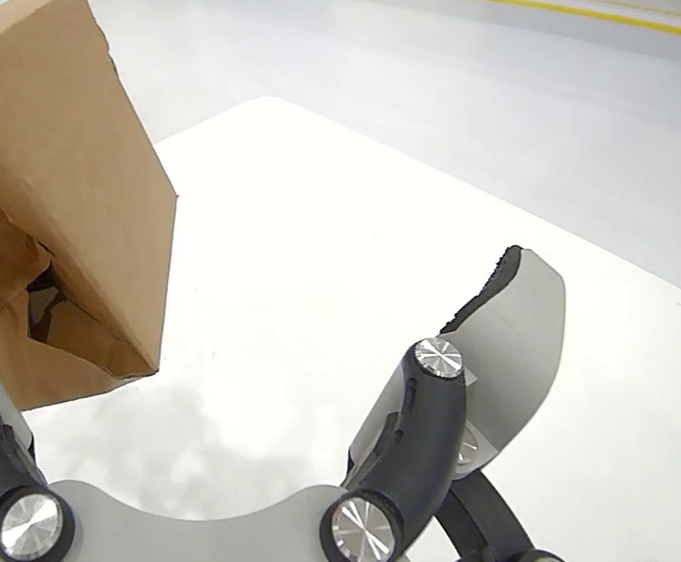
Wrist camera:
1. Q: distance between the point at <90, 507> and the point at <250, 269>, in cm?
approx. 42.9 cm
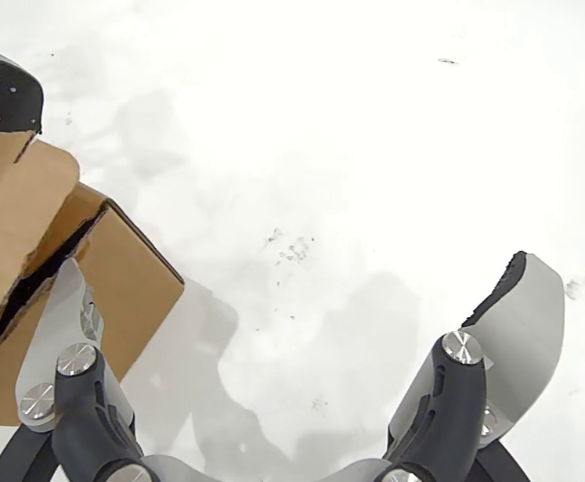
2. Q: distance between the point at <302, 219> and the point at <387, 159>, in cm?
approx. 6.2 cm
